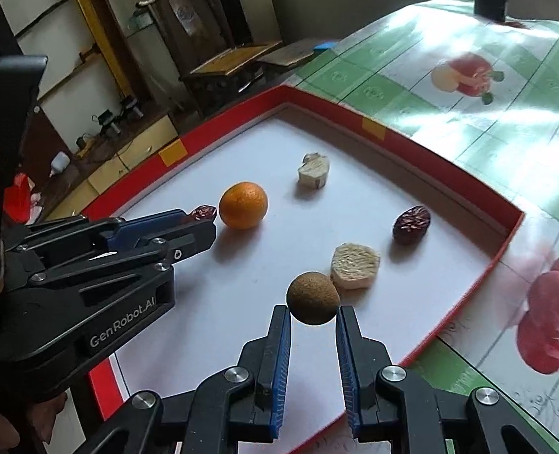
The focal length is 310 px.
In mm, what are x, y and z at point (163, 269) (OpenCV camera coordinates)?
(-47, 17, 116)

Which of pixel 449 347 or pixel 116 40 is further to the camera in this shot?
pixel 116 40

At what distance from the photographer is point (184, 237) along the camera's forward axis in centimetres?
16.1

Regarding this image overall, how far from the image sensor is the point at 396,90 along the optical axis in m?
0.292

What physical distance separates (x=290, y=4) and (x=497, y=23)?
5.586ft

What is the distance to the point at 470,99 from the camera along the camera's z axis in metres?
0.263

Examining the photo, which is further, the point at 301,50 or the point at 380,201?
the point at 301,50

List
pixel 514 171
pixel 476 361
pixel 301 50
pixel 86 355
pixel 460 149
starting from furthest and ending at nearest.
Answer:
pixel 301 50
pixel 460 149
pixel 514 171
pixel 476 361
pixel 86 355

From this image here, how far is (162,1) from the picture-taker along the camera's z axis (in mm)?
1190

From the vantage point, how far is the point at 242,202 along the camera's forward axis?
7.74 inches

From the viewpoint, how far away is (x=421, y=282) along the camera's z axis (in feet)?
0.532

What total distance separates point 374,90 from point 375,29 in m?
0.133

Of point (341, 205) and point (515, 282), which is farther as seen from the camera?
point (341, 205)

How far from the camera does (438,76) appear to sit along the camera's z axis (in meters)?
0.282

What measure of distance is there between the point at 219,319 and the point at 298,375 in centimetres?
6.0

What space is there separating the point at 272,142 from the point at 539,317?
0.856 feet

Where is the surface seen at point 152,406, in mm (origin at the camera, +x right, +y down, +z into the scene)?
(-34, 46, 65)

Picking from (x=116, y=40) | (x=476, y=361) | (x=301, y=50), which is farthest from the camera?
(x=116, y=40)

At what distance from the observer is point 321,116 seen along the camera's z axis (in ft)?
0.930

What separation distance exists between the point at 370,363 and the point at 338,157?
19.5 centimetres

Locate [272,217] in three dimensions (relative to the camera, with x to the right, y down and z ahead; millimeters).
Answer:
(-5, -7, 219)

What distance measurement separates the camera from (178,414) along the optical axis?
2.62 inches

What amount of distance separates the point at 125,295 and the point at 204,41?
1805mm
